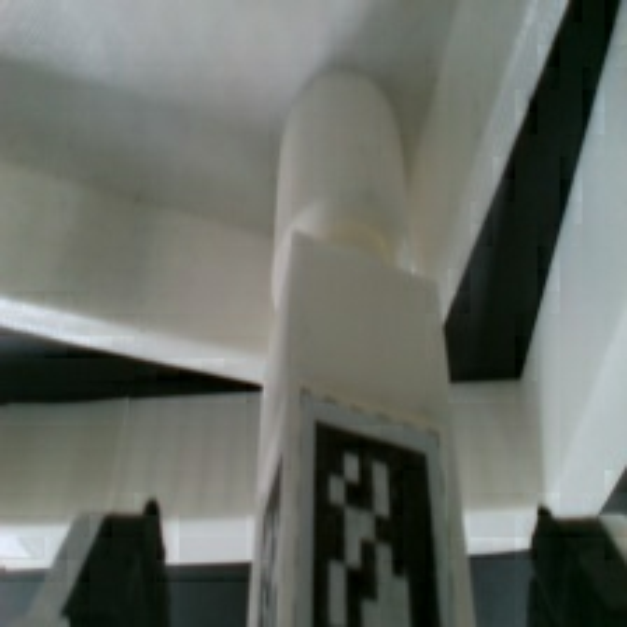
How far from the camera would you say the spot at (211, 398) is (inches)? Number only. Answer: 6.9
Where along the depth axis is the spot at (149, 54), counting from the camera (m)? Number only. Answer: 0.109
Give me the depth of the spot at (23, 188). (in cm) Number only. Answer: 12.3
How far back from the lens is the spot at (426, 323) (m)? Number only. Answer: 0.086
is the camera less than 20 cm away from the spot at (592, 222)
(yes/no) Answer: Yes.
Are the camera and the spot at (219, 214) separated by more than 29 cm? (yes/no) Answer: No.
